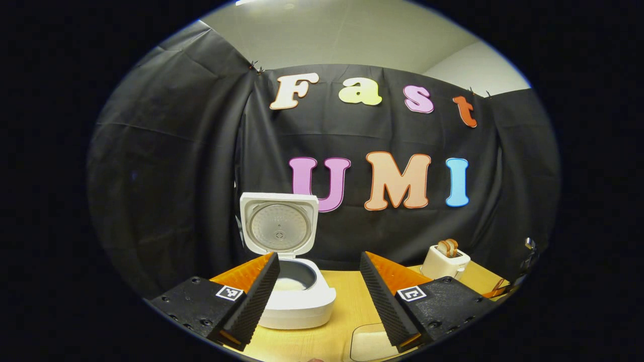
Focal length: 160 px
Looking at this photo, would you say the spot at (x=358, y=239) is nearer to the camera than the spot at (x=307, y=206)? no
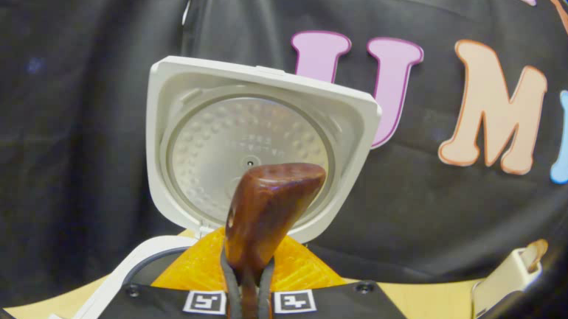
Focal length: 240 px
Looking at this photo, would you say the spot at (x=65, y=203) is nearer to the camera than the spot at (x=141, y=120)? yes
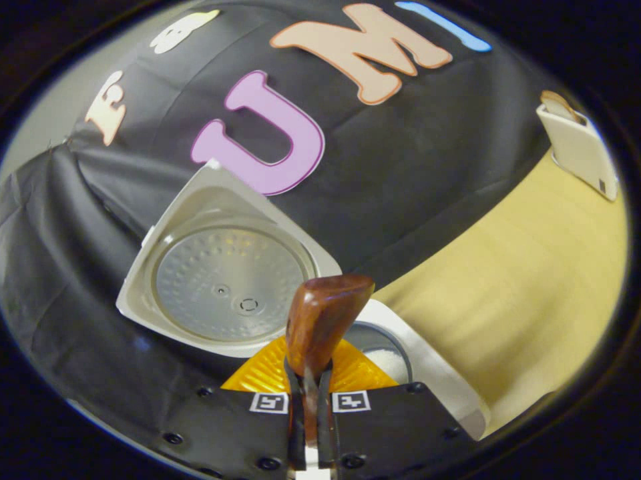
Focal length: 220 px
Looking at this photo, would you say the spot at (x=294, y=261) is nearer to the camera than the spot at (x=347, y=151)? yes
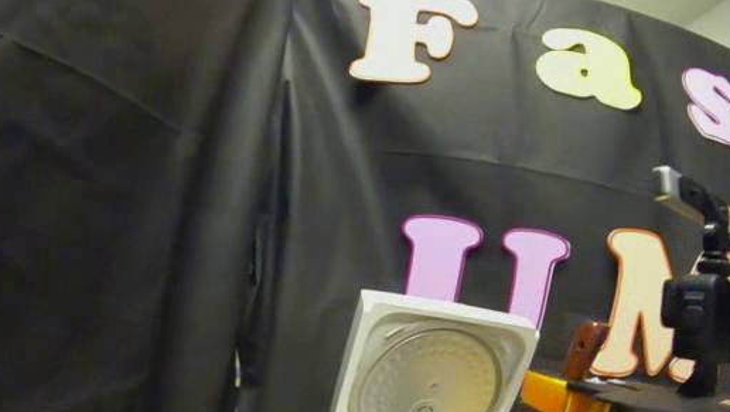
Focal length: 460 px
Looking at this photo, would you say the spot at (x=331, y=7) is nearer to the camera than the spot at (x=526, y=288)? no
